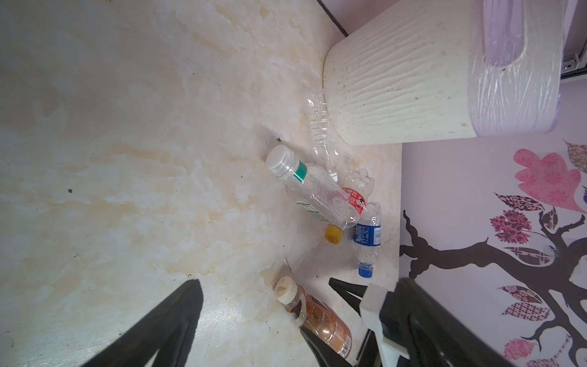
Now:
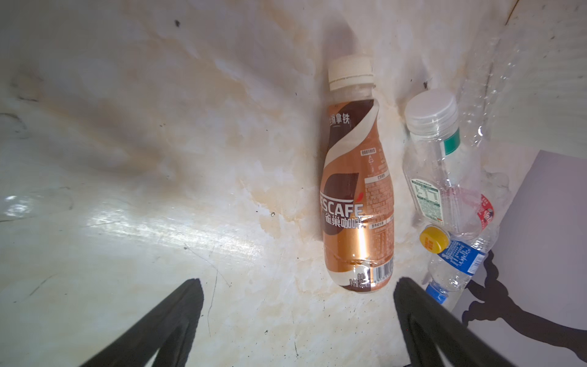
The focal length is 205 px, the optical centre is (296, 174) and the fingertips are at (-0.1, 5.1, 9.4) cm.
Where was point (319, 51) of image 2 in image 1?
[186, 158]
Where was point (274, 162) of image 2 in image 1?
[175, 239]
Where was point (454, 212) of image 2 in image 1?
[330, 211]
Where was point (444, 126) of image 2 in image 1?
[290, 164]
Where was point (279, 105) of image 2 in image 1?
[166, 203]
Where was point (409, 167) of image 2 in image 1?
[290, 195]
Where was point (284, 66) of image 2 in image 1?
[160, 178]
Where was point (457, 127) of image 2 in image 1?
[298, 161]
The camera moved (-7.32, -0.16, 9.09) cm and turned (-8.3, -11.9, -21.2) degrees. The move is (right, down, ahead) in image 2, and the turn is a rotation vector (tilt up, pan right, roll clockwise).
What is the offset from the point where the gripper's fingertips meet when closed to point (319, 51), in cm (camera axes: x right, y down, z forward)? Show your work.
Same point in image 1: (186, 158)
Lens distortion: small
Corrected for the turn = (186, 158) rotated by (8.3, 11.9, 21.2) degrees = (250, 101)
Shift in x = 250 - 319 = -69 px
Pixels from centre = 250 - 296 = -46 px
Depth = (focal length * move right - pixels from centre * move ahead) / shift = (205 * (-7.32) - (-46) * 9.09) / (-69) = (-1500.6 - (-418.14)) / (-69) = -1082.46 / (-69) = 15.7 cm
Right of the camera: about 1.7 cm
Down from the camera: about -8.8 cm
From the fingertips = (right, down, depth) - fingertips = (1.7, -8.8, 15.7) - (-0.1, 5.1, 9.4) = (1.8, -13.9, 6.3) cm
Between the fingers? no
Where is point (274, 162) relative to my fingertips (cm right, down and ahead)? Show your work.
Same point in image 1: (175, 239)
Lens distortion: small
Corrected for the turn = (175, 239) rotated by (8.3, 11.9, 21.2) degrees = (220, 169)
Shift in x = 220 - 274 = -54 px
Pixels from centre = 220 - 296 = -76 px
Depth = (focal length * move right - pixels from centre * move ahead) / shift = (205 * (-7.32) - (-76) * 9.09) / (-54) = (-1500.6 - (-690.84)) / (-54) = -809.76 / (-54) = 15.0 cm
Right of the camera = (x - centre x) * depth / focal length = (274 - 296) * 15.0 / 205 = -1.6 cm
Down from the camera = (y - centre y) * depth / focal length = (162 - 174) * 15.0 / 205 = -0.9 cm
From the fingertips = (right, down, depth) - fingertips = (-1.6, -0.9, 15.0) - (-0.1, 5.1, 9.4) = (-1.5, -6.0, 5.6) cm
Between the fingers? no
